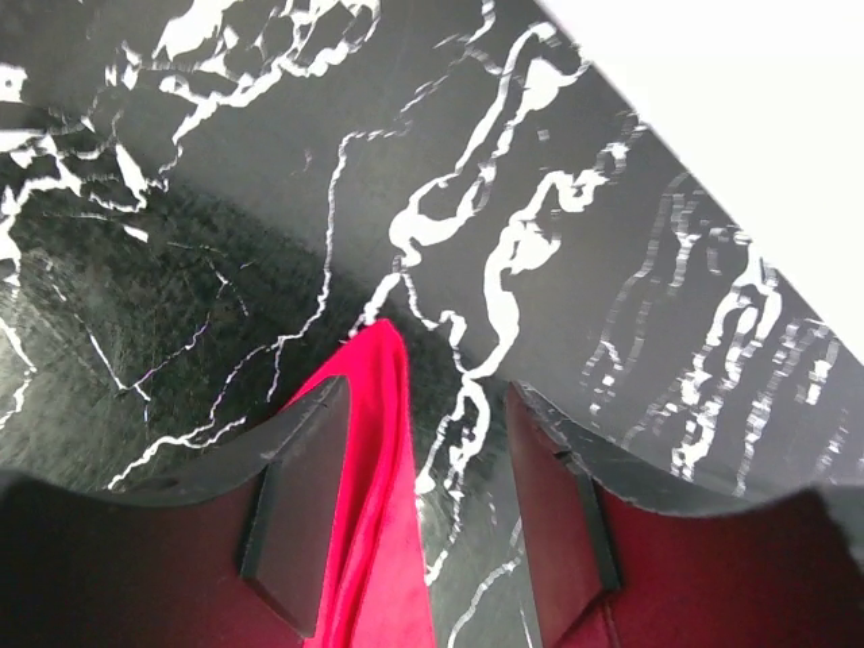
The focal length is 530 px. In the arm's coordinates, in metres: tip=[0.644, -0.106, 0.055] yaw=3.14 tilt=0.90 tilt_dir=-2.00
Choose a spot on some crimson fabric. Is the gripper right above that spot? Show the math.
Crimson fabric: at (375, 407)
Going straight down, the gripper lands at: (385, 380)
Offset right in the picture ≈ -0.003 m
Offset up in the picture ≈ -0.009 m
Picture right, in the arm's axes = (cos(yaw), sin(yaw)) = (cos(3.14), sin(3.14)) = (-1.000, 0.002)
Picture up, in the arm's axes = (-sin(yaw), cos(yaw)) = (-0.002, -1.000)
Move = offset right * picture right + offset up * picture up = -0.003 * (-1.000, 0.002) + (-0.009) * (-0.002, -1.000) = (0.003, 0.009) m
Target = tip + move = (0.644, -0.106) + (0.003, 0.009) = (0.647, -0.097) m
Length of the move = sqrt(0.003^2 + 0.009^2) = 0.009 m
Lined up (within 0.02 m)? 0.009 < 0.02, so yes
